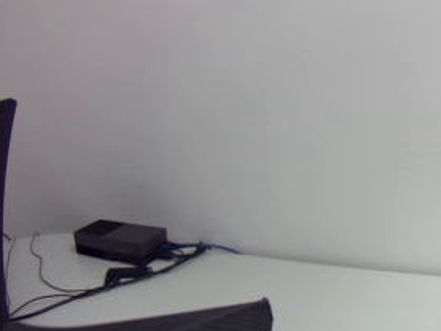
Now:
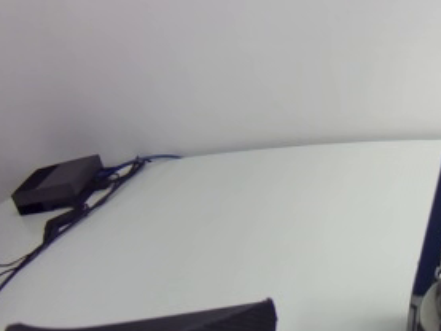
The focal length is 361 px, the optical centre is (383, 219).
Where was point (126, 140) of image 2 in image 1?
[191, 224]
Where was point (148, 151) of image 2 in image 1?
[211, 240]
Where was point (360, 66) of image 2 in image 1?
[405, 207]
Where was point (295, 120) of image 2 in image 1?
[345, 243]
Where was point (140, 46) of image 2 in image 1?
[225, 149]
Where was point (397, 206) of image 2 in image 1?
[423, 324]
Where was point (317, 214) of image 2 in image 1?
[359, 321]
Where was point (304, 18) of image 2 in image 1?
[367, 161]
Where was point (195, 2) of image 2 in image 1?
[279, 125]
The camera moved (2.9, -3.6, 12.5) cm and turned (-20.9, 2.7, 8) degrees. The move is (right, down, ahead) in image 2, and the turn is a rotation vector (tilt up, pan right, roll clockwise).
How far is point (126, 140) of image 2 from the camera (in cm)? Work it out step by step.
Same point in image 1: (191, 224)
Lens distortion: too large to triangulate
Depth: about 61.3 cm
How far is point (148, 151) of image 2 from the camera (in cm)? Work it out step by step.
Same point in image 1: (211, 240)
Lens distortion: too large to triangulate
Depth: about 63.8 cm
